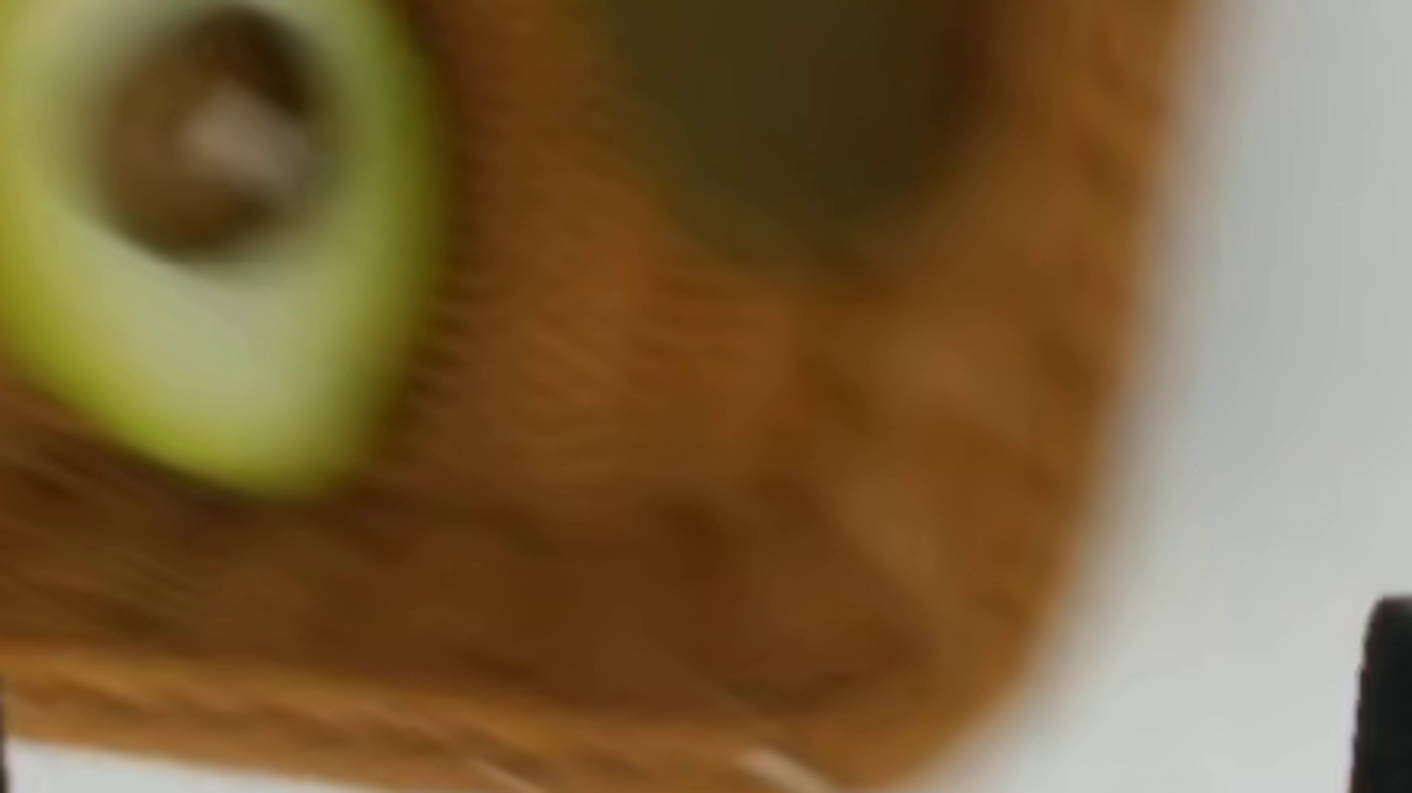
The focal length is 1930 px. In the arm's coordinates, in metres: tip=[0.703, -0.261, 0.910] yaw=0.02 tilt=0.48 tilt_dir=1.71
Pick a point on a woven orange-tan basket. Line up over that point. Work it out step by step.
Woven orange-tan basket: pixel (710, 531)
Going straight down, the gripper lands at: (703, 530)
Gap right in the picture ≈ 0.001 m
Gap up in the picture ≈ 0.000 m
Picture right, in the arm's axes = (cos(yaw), sin(yaw)) = (cos(0.02), sin(0.02)) = (1.000, 0.020)
Picture up, in the arm's axes = (-sin(yaw), cos(yaw)) = (-0.020, 1.000)
Move = gap right × picture right + gap up × picture up = 0.001 × (1.000, 0.020) + 0.000 × (-0.020, 1.000) = (0.001, 0.000) m
Goal = tip + move = (0.703, -0.261) + (0.001, 0.000) = (0.704, -0.261) m
Distance to move = √(0.001² + 0.000²) = 0.001 m
Lined up before moving (within 0.02 m)? 0.001 < 0.02, so yes
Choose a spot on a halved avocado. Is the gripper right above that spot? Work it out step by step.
Halved avocado: pixel (197, 139)
Going straight down, the gripper lands at: (703, 530)
Gap right in the picture ≈ -0.069 m
Gap up in the picture ≈ 0.055 m
Picture right, in the arm's axes = (cos(yaw), sin(yaw)) = (cos(0.02), sin(0.02)) = (1.000, 0.020)
Picture up, in the arm's axes = (-sin(yaw), cos(yaw)) = (-0.020, 1.000)
Move = gap right × picture right + gap up × picture up = -0.069 × (1.000, 0.020) + 0.055 × (-0.020, 1.000) = (-0.070, 0.054) m
Goal = tip + move = (0.703, -0.261) + (-0.070, 0.054) = (0.633, -0.207) m
Distance to move = √((-0.070)² + 0.054²) = 0.088 m
Lined up (within 0.02 m)? 0.088 ≥ 0.02, so no
